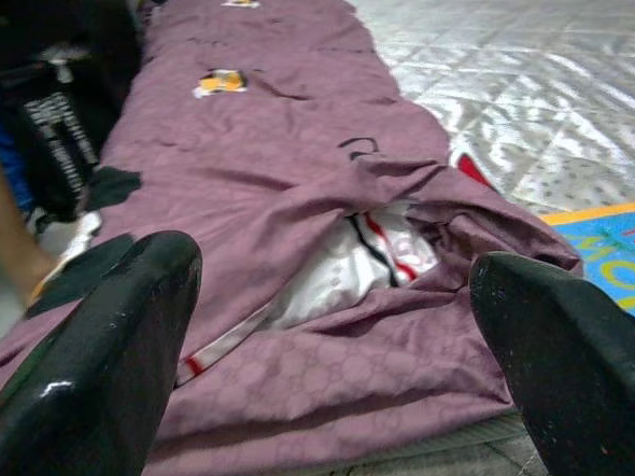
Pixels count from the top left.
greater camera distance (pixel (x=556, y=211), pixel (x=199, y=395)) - pixel (x=556, y=211)
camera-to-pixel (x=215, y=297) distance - 27 centimeters
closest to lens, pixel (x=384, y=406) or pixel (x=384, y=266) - pixel (x=384, y=406)
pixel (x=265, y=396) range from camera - 25 centimeters
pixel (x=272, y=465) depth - 24 centimeters
